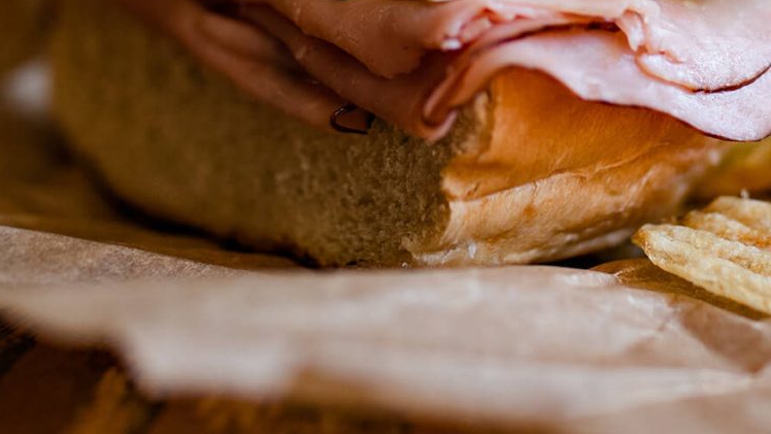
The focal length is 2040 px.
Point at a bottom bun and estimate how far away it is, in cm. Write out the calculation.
Pixel: (366, 178)
Endpoints: (55, 111), (677, 202)
Apparent span = sqrt((677 - 55)^2 + (202 - 111)^2) = 629 px
Physical span: about 8.8 cm
Depth = focal length * physical span / apparent span = 2040 * 8.8 / 629 = 28.5 cm
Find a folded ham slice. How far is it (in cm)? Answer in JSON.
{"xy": [484, 38], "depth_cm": 25.6}
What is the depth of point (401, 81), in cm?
26.4
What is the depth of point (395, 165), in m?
0.274
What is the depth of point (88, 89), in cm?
33.6
